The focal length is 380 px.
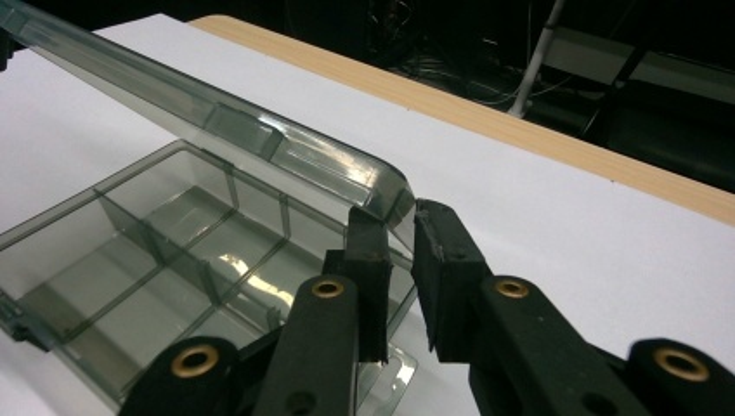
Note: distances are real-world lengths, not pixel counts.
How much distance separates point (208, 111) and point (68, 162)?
27.4 centimetres

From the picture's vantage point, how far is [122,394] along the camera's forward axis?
0.576 feet

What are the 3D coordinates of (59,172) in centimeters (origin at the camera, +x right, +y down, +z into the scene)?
(-23.9, -2.7, 29.0)

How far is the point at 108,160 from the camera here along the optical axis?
30.4cm

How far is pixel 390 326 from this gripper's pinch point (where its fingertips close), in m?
0.083

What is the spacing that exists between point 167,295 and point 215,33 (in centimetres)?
45.4

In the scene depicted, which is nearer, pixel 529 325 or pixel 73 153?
pixel 529 325

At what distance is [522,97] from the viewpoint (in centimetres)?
155.9

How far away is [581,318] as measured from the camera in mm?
233

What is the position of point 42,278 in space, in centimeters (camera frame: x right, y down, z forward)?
(-19.1, 4.2, 22.0)

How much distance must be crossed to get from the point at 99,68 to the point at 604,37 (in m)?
1.685

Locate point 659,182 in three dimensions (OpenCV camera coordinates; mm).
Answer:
(294, -25, 376)

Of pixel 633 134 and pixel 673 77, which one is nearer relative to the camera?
pixel 633 134

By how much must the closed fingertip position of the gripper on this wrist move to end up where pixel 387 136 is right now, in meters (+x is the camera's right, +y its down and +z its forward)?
(0.011, -0.074, 0.246)

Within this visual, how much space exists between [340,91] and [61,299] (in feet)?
1.002

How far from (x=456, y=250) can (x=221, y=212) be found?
9.07 inches

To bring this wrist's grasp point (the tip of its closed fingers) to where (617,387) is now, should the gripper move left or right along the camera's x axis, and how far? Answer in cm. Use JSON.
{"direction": "right", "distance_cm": 2.3}

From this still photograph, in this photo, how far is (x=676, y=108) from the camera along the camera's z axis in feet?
2.907

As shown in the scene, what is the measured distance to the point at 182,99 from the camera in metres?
0.110

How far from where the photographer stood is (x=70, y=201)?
0.217 m

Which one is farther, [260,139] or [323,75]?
[323,75]

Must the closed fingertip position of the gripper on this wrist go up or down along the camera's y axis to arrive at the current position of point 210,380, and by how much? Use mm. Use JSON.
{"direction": "down", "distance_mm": 17}

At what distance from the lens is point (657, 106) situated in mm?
890

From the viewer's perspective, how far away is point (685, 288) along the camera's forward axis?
25.4 cm

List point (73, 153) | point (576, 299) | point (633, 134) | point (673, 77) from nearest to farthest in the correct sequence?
point (576, 299)
point (73, 153)
point (633, 134)
point (673, 77)

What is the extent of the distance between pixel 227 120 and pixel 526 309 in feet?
0.287

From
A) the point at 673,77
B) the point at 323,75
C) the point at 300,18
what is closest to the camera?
the point at 323,75
